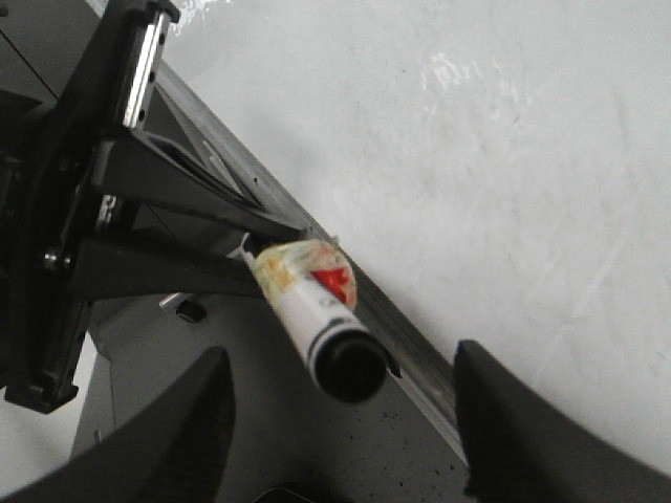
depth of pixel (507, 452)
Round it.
approximately 8 centimeters

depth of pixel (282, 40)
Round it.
approximately 32 centimeters

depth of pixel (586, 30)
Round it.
approximately 19 centimeters

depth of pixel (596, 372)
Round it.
approximately 20 centimeters

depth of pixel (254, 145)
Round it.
approximately 35 centimeters

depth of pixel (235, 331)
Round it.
approximately 130 centimeters

